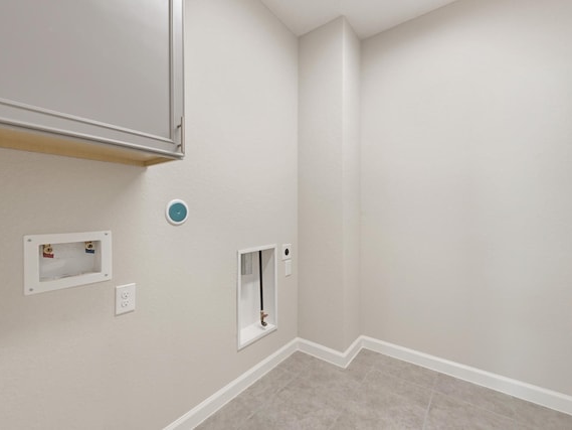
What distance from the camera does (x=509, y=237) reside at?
182 cm

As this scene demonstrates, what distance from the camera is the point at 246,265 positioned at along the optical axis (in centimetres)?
212

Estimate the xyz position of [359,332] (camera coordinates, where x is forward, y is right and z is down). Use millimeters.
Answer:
(2400, 658, 1056)

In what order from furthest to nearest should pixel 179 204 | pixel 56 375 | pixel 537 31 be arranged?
pixel 537 31 > pixel 179 204 > pixel 56 375

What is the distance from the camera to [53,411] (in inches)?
40.8

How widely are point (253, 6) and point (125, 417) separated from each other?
8.47 ft

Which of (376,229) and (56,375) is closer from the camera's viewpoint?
(56,375)

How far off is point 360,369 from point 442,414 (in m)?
0.59

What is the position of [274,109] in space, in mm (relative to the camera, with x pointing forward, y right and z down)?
(2113, -88, -835)

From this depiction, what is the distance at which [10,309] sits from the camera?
0.94 m

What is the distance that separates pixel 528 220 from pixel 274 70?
2.07 meters

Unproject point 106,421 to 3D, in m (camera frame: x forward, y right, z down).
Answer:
(1.18, -0.80, 0.91)

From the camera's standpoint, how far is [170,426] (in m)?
1.41

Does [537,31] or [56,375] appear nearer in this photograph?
[56,375]

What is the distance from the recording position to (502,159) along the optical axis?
183 centimetres

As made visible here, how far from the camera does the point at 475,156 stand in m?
1.91

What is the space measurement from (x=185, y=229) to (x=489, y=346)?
2.21 m

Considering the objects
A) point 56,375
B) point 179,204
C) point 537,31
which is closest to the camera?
point 56,375

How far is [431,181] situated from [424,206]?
0.66ft

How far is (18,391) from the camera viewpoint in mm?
960

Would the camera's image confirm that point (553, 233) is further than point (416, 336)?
No

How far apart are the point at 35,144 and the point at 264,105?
4.70 feet

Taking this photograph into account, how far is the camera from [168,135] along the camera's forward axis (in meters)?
1.02
